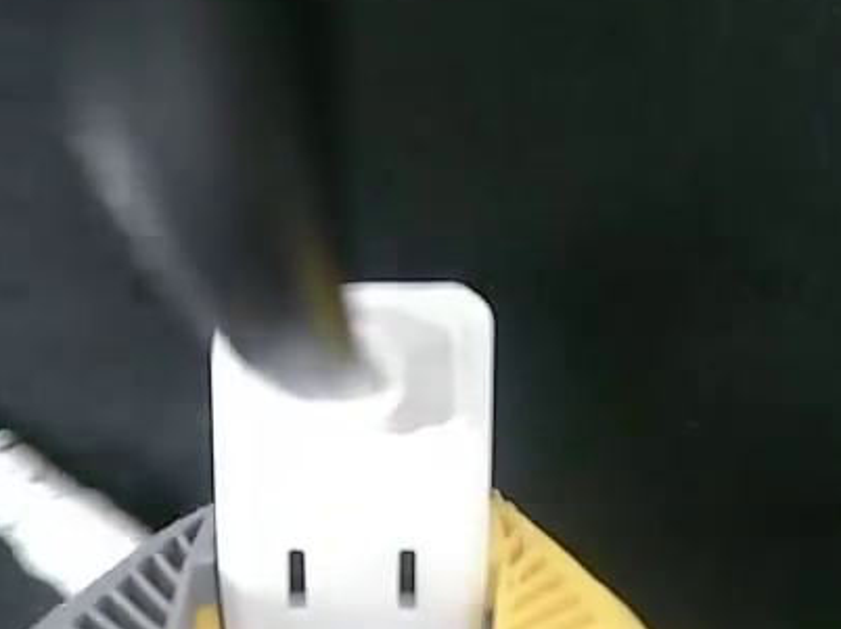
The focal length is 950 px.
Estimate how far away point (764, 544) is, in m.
0.151
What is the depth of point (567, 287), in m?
0.145
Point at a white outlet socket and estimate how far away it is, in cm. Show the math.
Location: (354, 529)
Opposite edges: (216, 523), (486, 523)
Size in pixels = 486 − 216 = 270 px
Physical size ≈ 3.1 cm
Distance = focal length × physical size ÷ size in pixels = 950 × 3.1 ÷ 270 = 10.9 cm
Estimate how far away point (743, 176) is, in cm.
13.9
